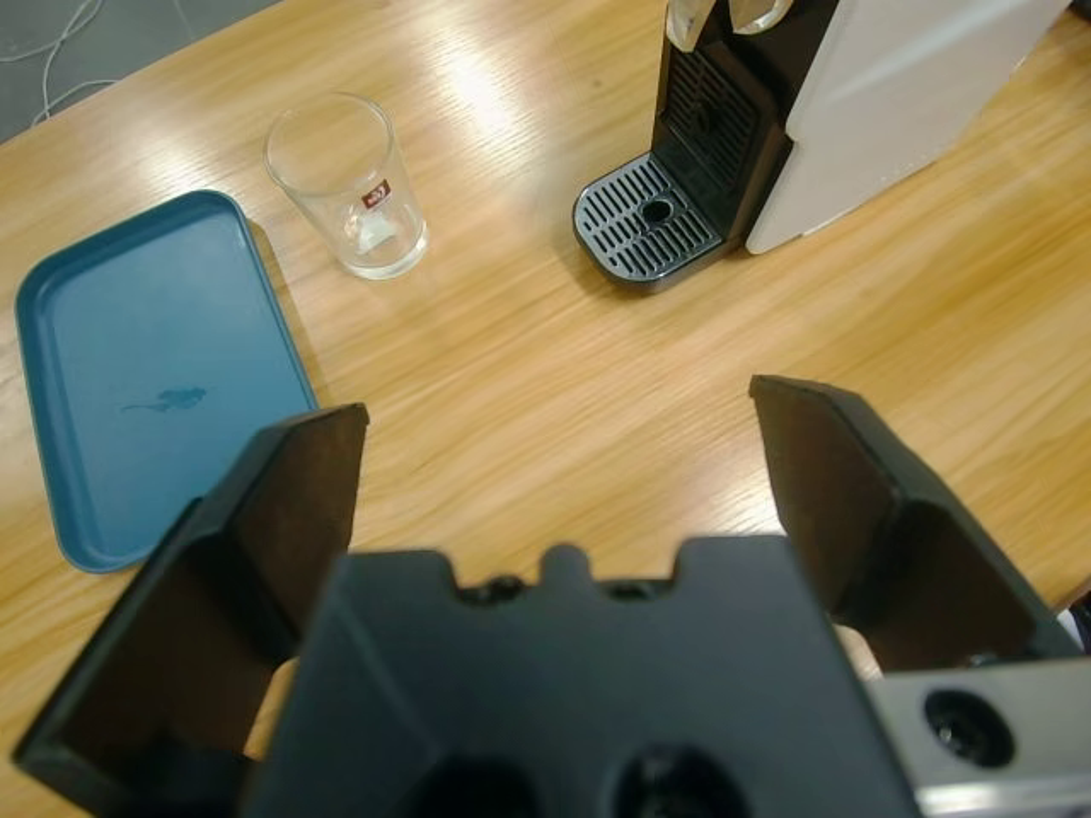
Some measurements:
For a 2 inches opening, is the drip tray at x=641, y=229 narrow enough? True or false?
Answer:
False
Nearer to camera: the red logo, or the blue tray at x=161, y=358?
Answer:
The red logo
If you stretched a string from the red logo at x=380, y=191 straight to the drip tray at x=641, y=229, how long would it be? I need it in inches.
Answer:
6.3 inches
